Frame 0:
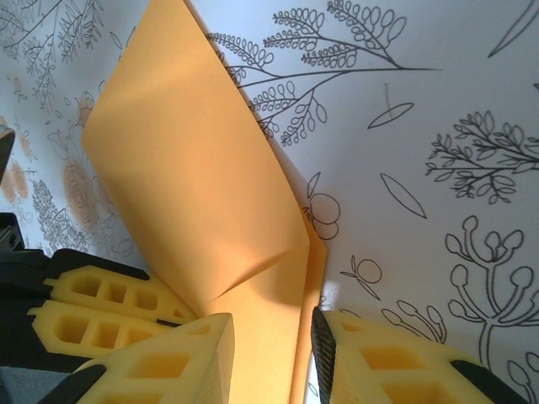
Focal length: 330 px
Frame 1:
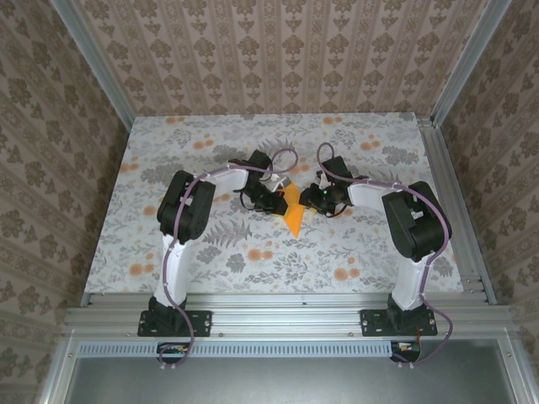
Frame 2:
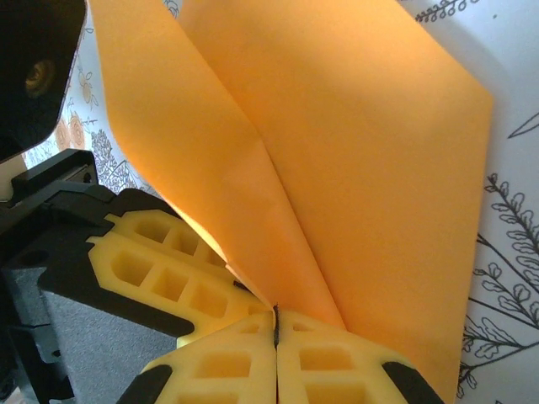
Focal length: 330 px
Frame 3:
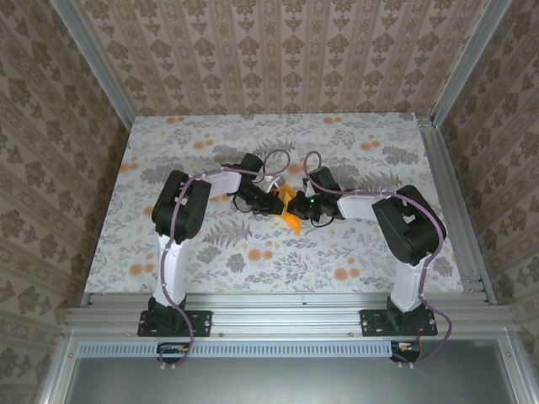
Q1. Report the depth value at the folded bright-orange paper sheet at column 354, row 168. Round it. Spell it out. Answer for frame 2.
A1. Eight centimetres.

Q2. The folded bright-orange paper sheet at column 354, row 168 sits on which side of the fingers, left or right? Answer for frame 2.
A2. Right.

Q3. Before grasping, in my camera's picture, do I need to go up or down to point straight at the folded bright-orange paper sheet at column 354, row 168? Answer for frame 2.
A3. Up.

